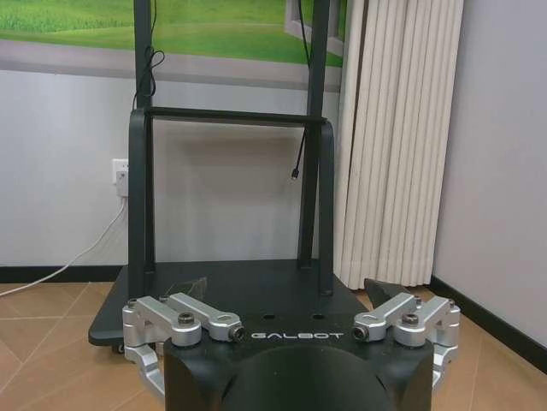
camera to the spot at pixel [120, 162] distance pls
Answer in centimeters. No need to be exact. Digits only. 112
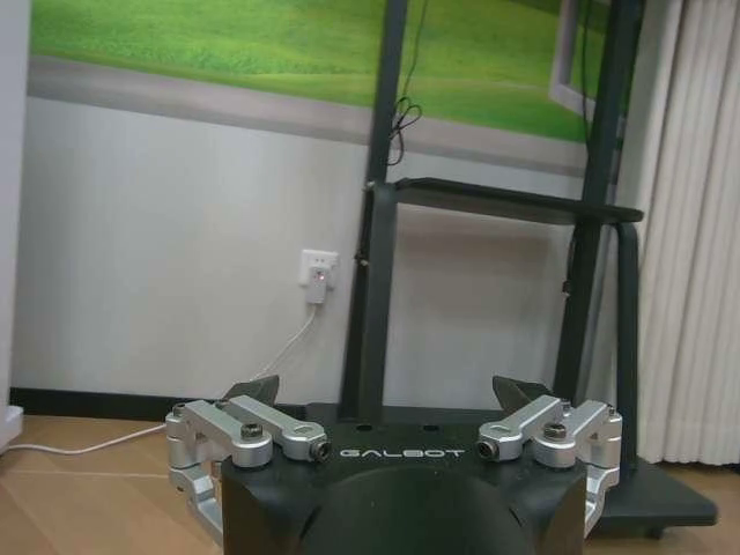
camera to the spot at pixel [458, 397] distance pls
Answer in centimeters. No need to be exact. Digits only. 117
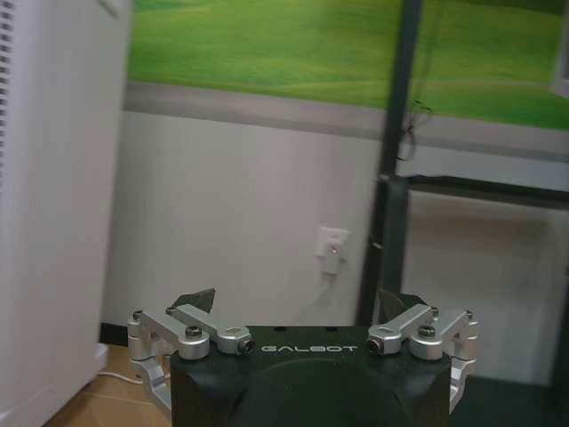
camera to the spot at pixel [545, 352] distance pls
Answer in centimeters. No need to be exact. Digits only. 98
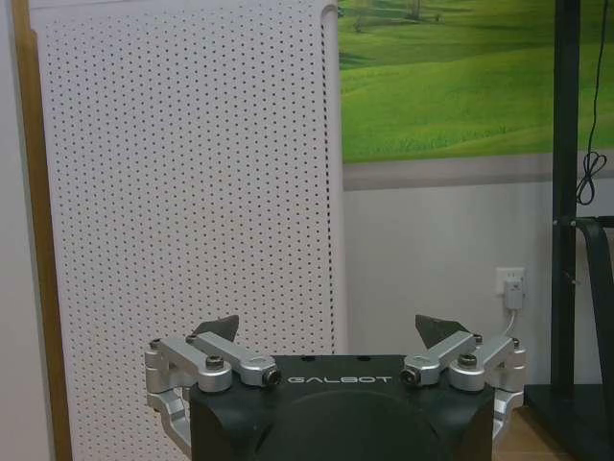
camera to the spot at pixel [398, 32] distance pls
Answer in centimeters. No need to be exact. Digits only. 114
